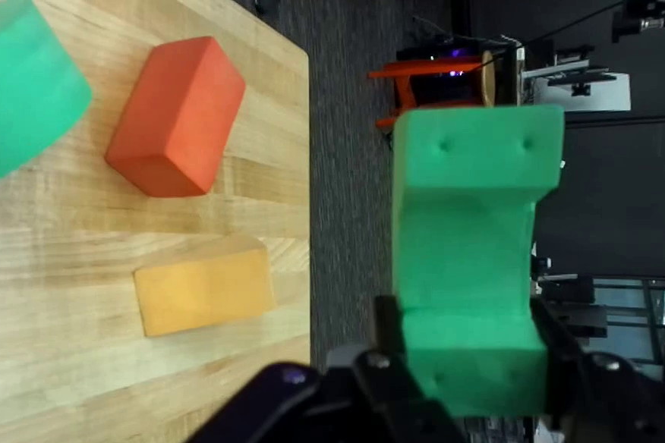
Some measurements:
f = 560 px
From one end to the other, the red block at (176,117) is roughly 8 centimetres.
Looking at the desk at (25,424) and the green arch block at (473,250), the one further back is the desk.
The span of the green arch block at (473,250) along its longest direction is 8 centimetres.
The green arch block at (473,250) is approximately 4 centimetres in width.
